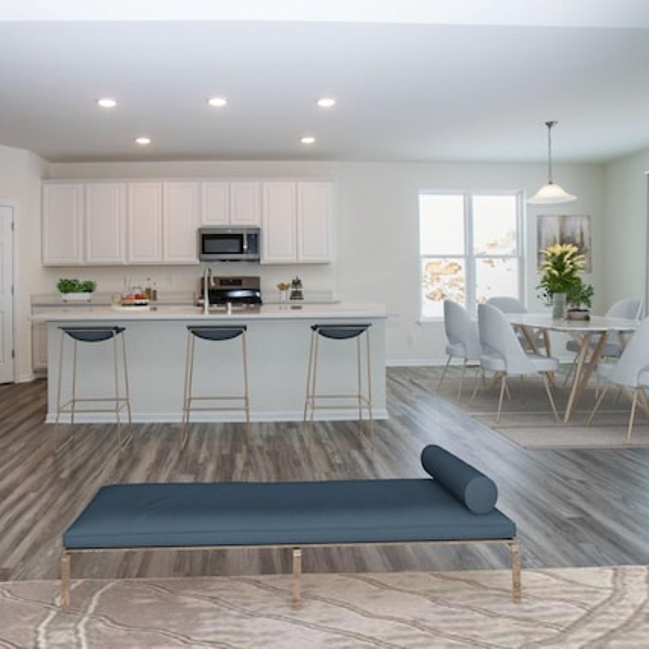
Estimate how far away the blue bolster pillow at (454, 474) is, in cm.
201.4
